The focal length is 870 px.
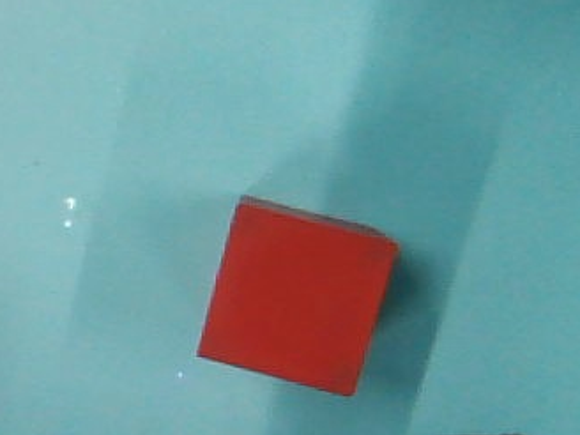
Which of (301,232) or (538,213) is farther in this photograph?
(538,213)

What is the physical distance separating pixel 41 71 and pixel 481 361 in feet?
0.442

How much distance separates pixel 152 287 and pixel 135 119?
44mm

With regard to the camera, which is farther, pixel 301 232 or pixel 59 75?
pixel 59 75

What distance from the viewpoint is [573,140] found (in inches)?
8.99

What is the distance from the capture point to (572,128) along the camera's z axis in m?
0.228

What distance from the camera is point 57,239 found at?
0.223 m

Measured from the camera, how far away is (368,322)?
18.8 centimetres

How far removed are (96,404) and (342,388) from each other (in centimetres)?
7.4

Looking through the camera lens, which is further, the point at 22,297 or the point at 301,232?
the point at 22,297

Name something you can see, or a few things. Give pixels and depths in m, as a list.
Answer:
- red cube [297,299]: 0.187 m

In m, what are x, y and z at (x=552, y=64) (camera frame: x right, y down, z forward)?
(0.063, -0.037, 0.227)

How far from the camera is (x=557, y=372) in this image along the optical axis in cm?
23.1

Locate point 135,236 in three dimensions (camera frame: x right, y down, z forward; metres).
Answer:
(-0.040, 0.005, 0.224)

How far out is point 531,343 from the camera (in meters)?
0.230

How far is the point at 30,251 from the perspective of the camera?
0.223m

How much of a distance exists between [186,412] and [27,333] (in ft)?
0.155

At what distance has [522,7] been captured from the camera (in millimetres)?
225
